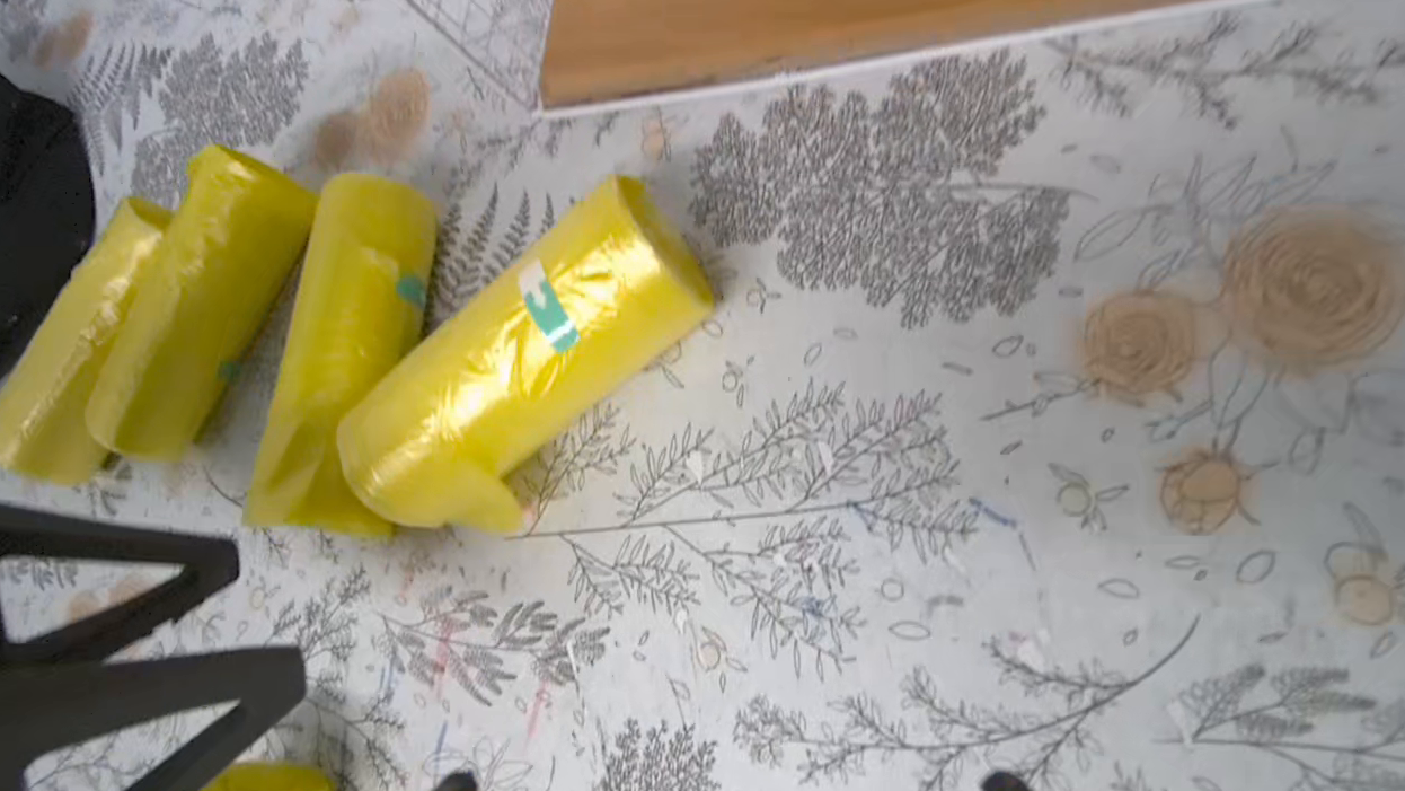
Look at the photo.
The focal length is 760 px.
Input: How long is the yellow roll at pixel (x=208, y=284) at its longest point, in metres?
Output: 0.139 metres.
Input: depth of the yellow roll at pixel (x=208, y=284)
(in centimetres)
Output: 34.0 centimetres.
